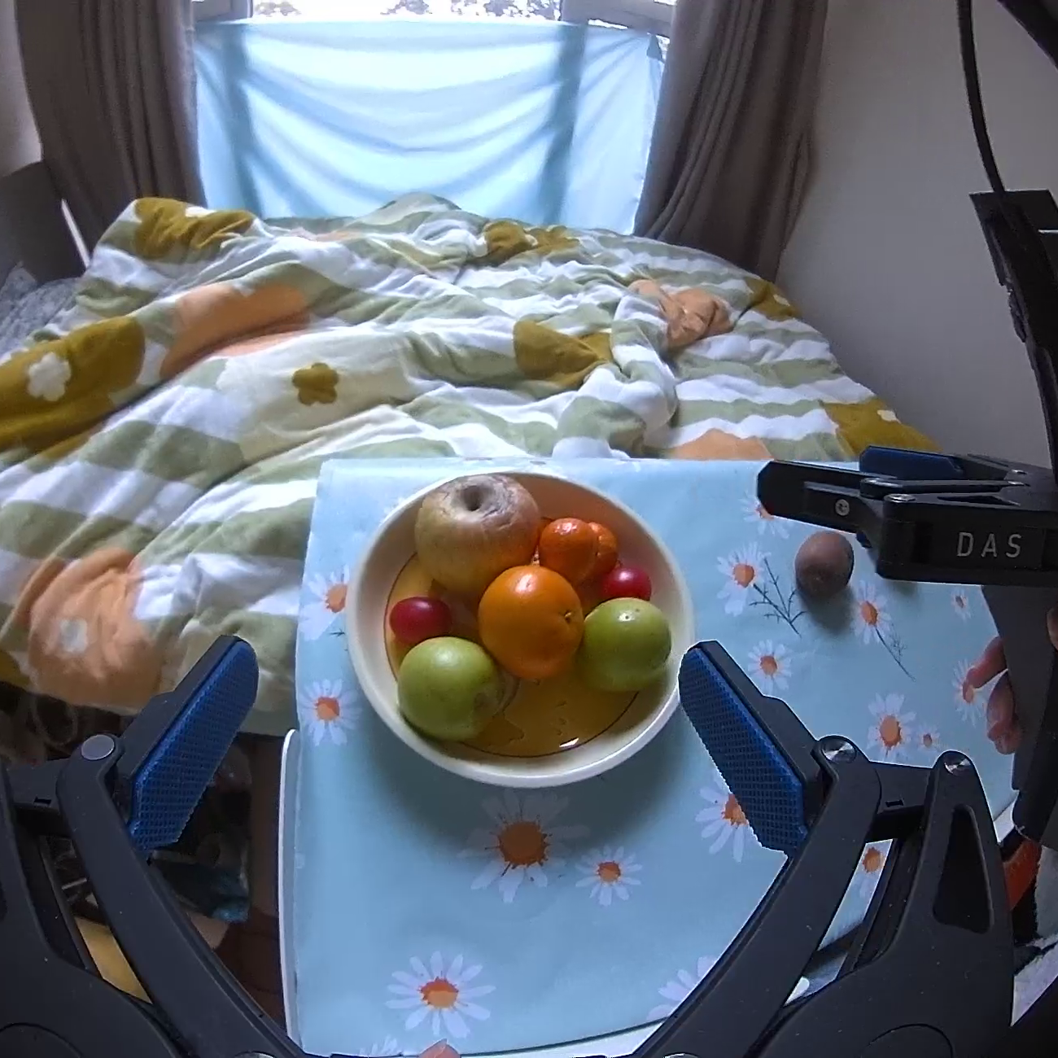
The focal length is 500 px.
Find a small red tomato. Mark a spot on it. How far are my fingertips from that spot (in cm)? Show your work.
Where the fingertips would meet: pixel (470, 628), depth ≈ 13.1 cm
Small red tomato: pixel (417, 618), depth ≈ 27.0 cm
Ahead = object depth - fingertip depth = 27.0 - 13.1 = 13.9 cm
Right of the fingertips ≈ -2.9 cm
Down from the fingertips ≈ 3.2 cm
Total distance = √(ahead² + right² + down²) = √(13.9² + (-2.9)² + 3.2²) = 14.6 cm
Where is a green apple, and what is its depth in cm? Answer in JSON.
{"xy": [626, 648], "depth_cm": 24.1}
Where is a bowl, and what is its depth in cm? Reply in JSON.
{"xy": [617, 729], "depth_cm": 24.7}
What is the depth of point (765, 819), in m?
0.064
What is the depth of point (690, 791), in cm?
23.6
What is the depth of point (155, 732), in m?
0.069
